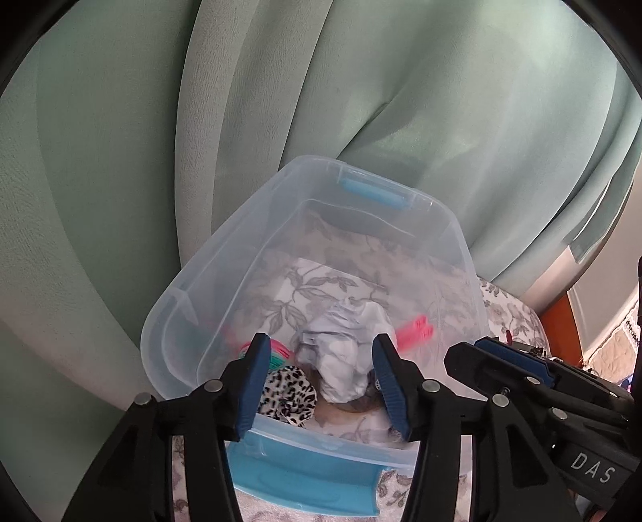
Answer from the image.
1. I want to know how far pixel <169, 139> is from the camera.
That's 0.177 metres.
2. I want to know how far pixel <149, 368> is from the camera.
That's 0.091 metres.
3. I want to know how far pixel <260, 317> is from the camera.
That's 0.311 metres.
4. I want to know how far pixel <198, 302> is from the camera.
That's 0.137 metres.
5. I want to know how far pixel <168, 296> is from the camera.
That's 0.119 metres.
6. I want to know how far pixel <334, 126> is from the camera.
That's 0.286 metres.
